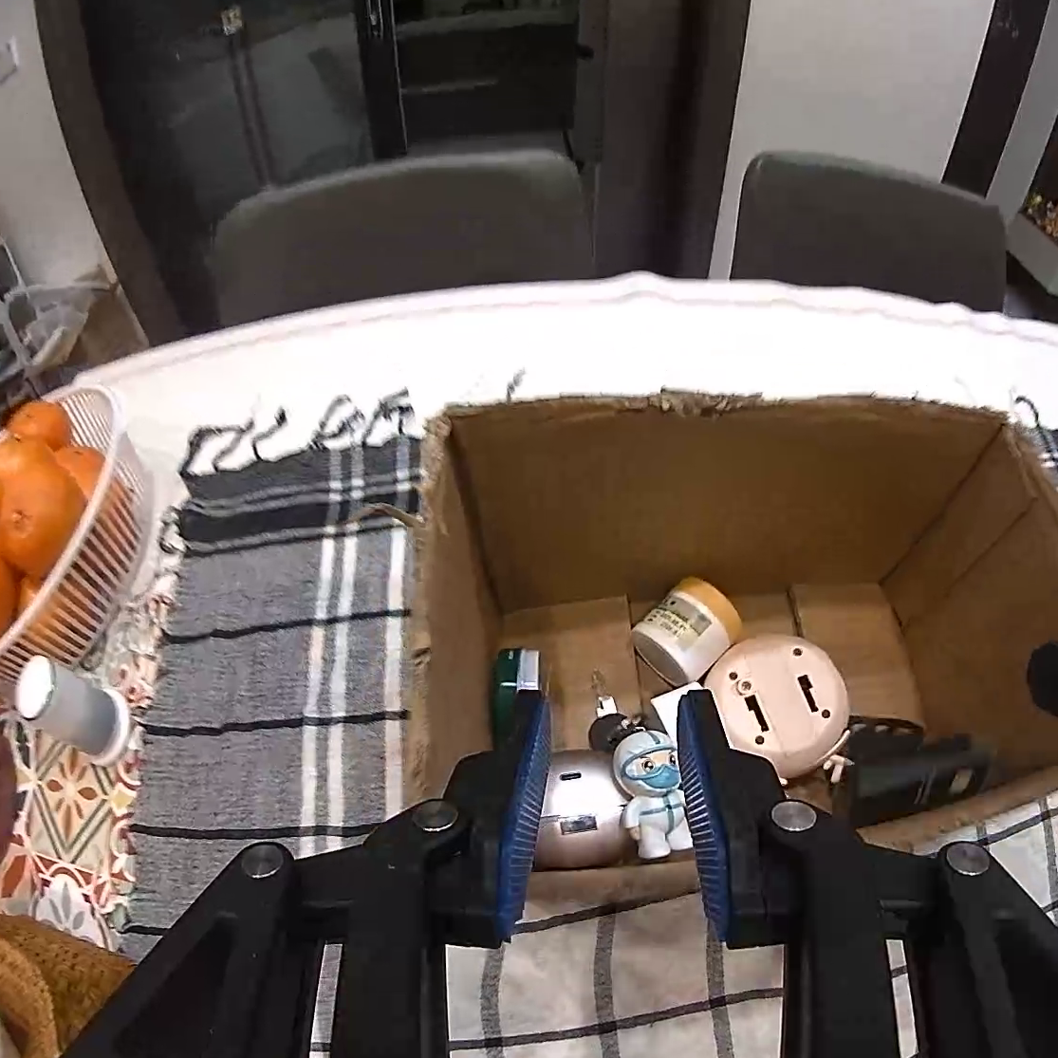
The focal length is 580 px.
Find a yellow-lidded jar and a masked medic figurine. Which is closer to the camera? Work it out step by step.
Yellow-lidded jar: at (684, 628), depth ≈ 25.9 cm
Masked medic figurine: at (651, 785), depth ≈ 21.1 cm
Compare the depths: 21.1 < 25.9
Closer: masked medic figurine
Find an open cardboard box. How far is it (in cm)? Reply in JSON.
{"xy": [715, 494], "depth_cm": 23.2}
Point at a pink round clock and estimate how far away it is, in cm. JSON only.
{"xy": [777, 699], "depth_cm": 24.9}
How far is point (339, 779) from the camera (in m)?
0.26
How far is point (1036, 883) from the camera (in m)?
0.23
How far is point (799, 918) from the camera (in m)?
0.06
